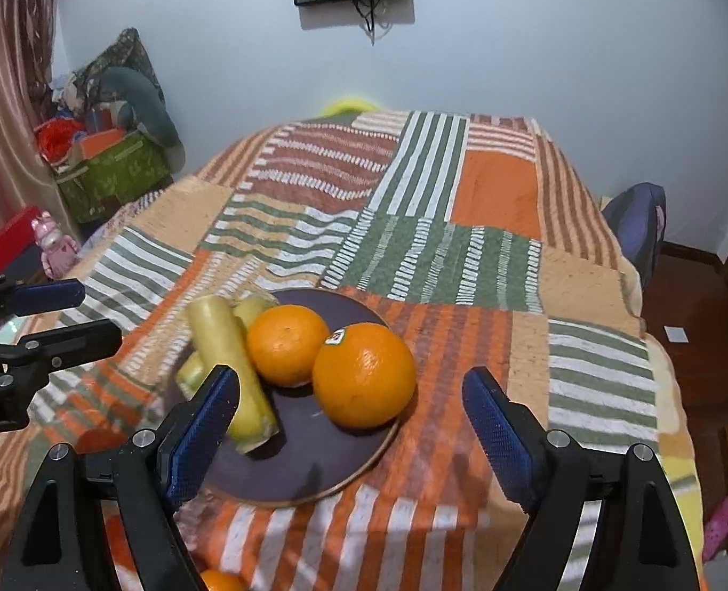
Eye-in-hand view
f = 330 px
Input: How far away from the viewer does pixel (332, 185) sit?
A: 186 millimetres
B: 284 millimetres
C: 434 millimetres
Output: C
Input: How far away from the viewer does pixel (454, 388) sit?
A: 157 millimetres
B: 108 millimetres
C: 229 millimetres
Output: C
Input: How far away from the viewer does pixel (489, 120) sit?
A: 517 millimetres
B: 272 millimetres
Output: A
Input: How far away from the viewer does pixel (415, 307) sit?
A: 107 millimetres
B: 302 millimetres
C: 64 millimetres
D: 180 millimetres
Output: B
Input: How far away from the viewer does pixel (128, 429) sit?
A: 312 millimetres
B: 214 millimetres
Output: B
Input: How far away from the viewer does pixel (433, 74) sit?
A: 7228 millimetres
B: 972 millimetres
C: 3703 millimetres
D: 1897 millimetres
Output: B
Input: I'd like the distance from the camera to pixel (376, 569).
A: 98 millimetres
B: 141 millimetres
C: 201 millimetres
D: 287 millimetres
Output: B
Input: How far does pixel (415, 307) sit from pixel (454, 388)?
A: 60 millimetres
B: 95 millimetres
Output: B
